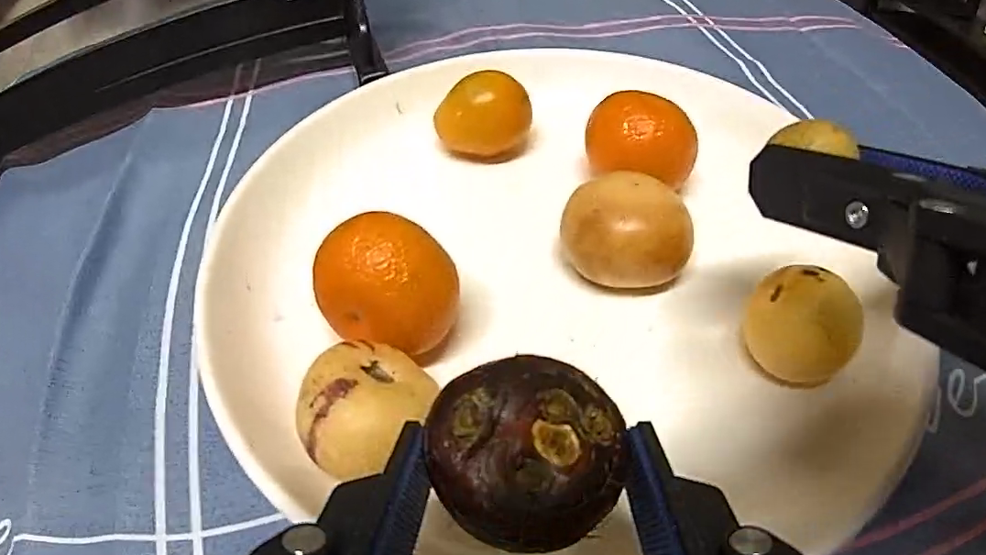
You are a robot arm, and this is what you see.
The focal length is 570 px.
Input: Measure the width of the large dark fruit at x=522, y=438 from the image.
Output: 4.0 centimeters
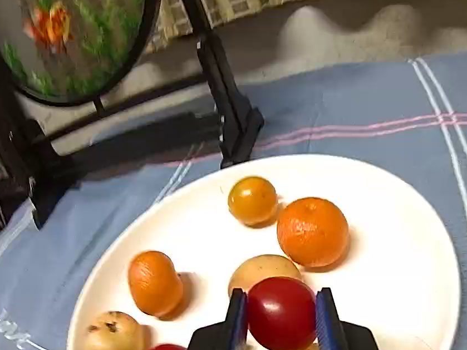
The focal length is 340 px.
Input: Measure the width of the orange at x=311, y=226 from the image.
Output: 4.5 centimeters
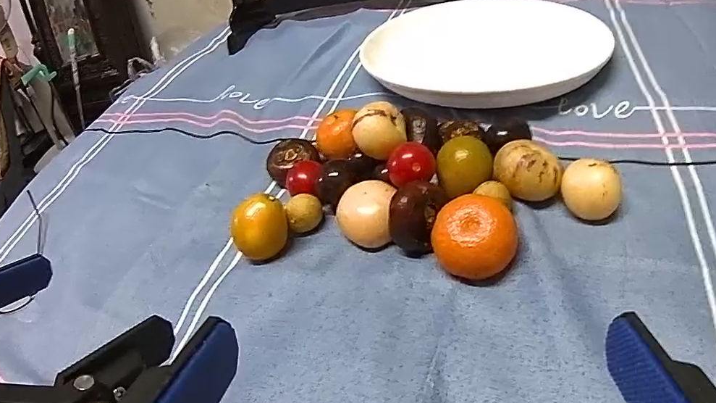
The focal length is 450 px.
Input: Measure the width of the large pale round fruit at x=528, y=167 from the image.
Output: 4.4 centimeters
